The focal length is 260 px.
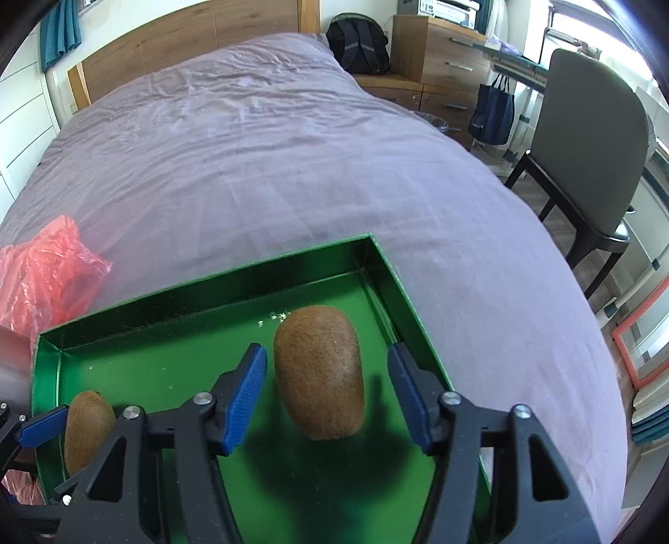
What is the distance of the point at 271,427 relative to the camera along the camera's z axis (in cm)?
12.3

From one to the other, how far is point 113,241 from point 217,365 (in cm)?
19.3

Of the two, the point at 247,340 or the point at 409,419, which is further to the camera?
the point at 247,340

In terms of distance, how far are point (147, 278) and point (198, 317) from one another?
0.067m

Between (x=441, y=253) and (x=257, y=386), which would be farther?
(x=441, y=253)

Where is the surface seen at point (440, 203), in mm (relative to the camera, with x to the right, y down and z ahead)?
(109, -74, 221)

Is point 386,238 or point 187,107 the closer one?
point 386,238

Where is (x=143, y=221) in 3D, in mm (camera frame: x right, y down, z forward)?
(-191, -62, 214)

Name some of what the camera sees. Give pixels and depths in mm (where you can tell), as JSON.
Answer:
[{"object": "dark chair", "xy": [586, 159]}, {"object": "backpack", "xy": [360, 42]}, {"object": "crumpled red plastic bag", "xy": [42, 272]}, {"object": "purple bed sheet", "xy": [272, 168], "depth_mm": 255}]

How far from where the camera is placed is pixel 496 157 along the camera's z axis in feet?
4.068

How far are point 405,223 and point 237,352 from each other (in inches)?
6.26

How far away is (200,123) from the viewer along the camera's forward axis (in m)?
0.372

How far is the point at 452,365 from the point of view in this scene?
5.34 inches

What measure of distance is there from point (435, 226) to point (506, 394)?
0.469 feet

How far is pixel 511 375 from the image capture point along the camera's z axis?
0.128 m

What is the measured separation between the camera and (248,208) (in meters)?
0.212

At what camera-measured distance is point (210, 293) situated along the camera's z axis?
0.497 feet

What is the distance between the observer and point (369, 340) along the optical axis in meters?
0.151
